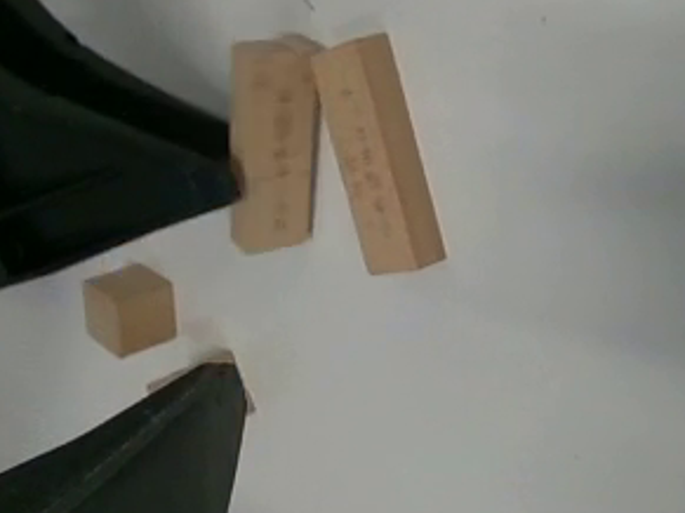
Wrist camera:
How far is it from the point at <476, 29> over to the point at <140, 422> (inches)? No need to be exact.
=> 7 inches
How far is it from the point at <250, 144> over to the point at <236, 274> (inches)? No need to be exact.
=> 4 inches
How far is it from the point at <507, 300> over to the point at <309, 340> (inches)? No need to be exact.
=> 4 inches
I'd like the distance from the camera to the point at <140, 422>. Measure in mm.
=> 120 millimetres
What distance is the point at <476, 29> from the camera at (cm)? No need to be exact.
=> 27 centimetres
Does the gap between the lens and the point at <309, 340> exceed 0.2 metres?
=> yes
